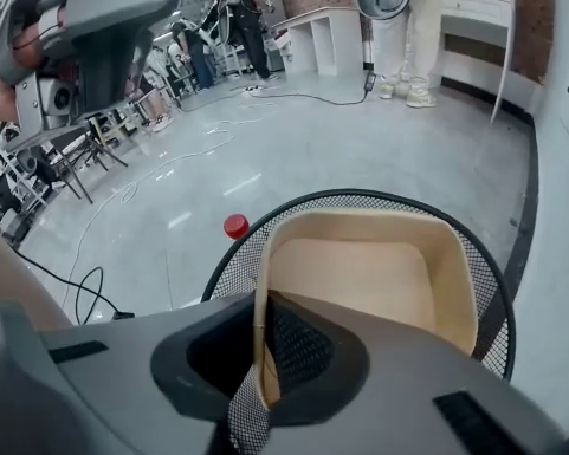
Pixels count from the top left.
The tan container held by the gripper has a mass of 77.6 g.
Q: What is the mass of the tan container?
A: 77.6 g
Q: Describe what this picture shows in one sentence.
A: A gripper holds a tan container over a black mesh bin on a shiny grey floor, with a small red object nearby and people standing in the background.
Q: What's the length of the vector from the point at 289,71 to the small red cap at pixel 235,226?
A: 2.995 metres
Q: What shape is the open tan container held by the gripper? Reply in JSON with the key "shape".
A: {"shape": "rectangular with rounded corners"}
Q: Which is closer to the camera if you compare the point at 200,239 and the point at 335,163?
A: the point at 200,239
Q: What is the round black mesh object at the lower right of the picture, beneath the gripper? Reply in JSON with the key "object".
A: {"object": "wastebasket"}
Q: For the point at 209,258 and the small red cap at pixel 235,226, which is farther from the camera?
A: the point at 209,258
